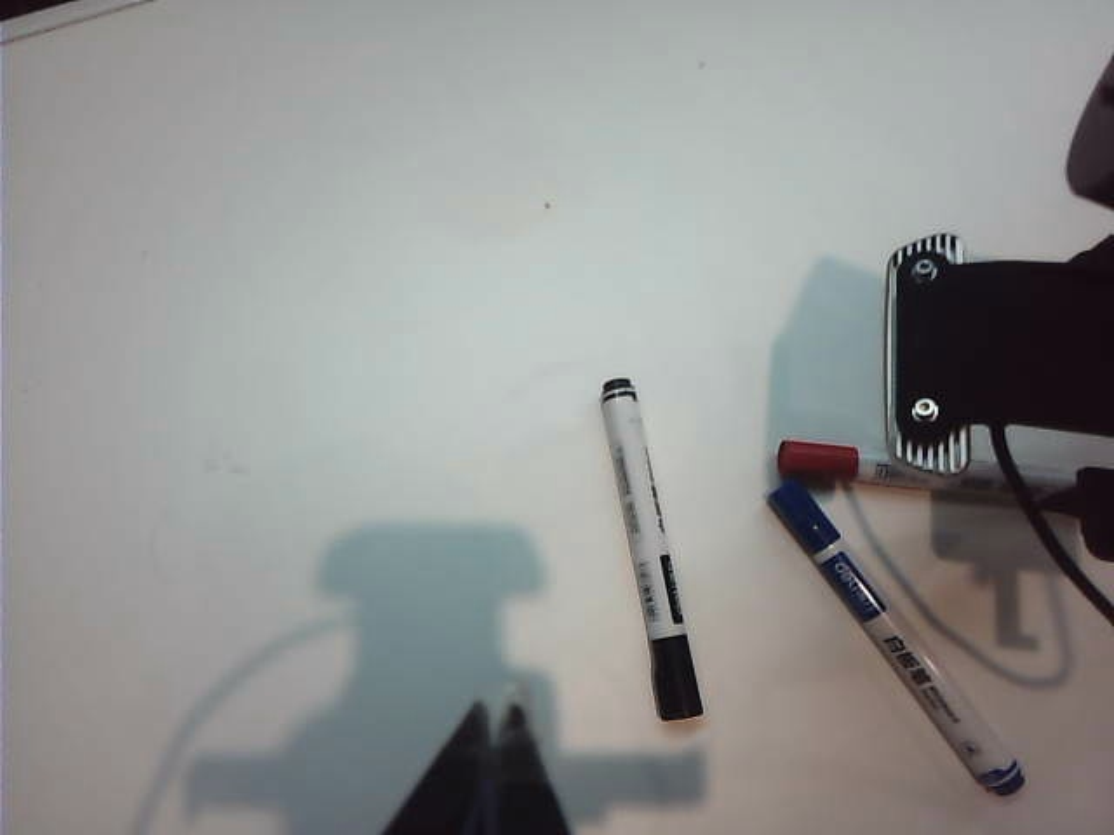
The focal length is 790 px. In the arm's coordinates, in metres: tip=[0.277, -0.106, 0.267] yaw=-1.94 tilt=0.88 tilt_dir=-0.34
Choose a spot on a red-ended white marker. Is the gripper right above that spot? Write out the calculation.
Red-ended white marker: at (803, 460)
Spot straight below the gripper: (567, 731)
Offset right in the picture ~ 0.099 m
Offset up in the picture ~ 0.110 m
Picture right, in the arm's axes = (cos(yaw), sin(yaw)) = (cos(-1.94), sin(-1.94)) = (-0.361, -0.933)
Picture up, in the arm's axes = (-sin(yaw), cos(yaw)) = (0.933, -0.361)
Move = offset right * picture right + offset up * picture up = 0.099 * (-0.361, -0.933) + 0.110 * (0.933, -0.361) = (0.067, -0.132) m
New position = tip + move = (0.277, -0.106) + (0.067, -0.132) = (0.344, -0.238) m
Length of the move = sqrt(0.067**2 + (-0.132)**2) = 0.148 m
Lined up (within 0.02 m)? 0.148 >= 0.02, so no
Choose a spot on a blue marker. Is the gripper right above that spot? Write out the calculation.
Blue marker: at (968, 734)
Spot straight below the gripper: (567, 731)
Offset right in the picture ~ 0.157 m
Offset up in the picture ~ 0.003 m
Picture right, in the arm's axes = (cos(yaw), sin(yaw)) = (cos(-1.94), sin(-1.94)) = (-0.361, -0.933)
Picture up, in the arm's axes = (-sin(yaw), cos(yaw)) = (0.933, -0.361)
Move = offset right * picture right + offset up * picture up = 0.157 * (-0.361, -0.933) + 0.003 * (0.933, -0.361) = (-0.054, -0.148) m
New position = tip + move = (0.277, -0.106) + (-0.054, -0.148) = (0.223, -0.254) m
Length of the move = sqrt((-0.054)**2 + (-0.148)**2) = 0.158 m
Lined up (within 0.02 m)? 0.158 >= 0.02, so no
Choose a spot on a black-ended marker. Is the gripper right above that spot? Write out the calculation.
Black-ended marker: at (671, 660)
Spot straight below the gripper: (567, 731)
Offset right in the picture ~ 0.041 m
Offset up in the picture ~ 0.028 m
Picture right, in the arm's axes = (cos(yaw), sin(yaw)) = (cos(-1.94), sin(-1.94)) = (-0.361, -0.933)
Picture up, in the arm's axes = (-sin(yaw), cos(yaw)) = (0.933, -0.361)
Move = offset right * picture right + offset up * picture up = 0.041 * (-0.361, -0.933) + 0.028 * (0.933, -0.361) = (0.011, -0.048) m
New position = tip + move = (0.277, -0.106) + (0.011, -0.048) = (0.288, -0.154) m
Length of the move = sqrt(0.011**2 + (-0.048)**2) = 0.049 m
Lined up (within 0.02 m)? 0.049 >= 0.02, so no
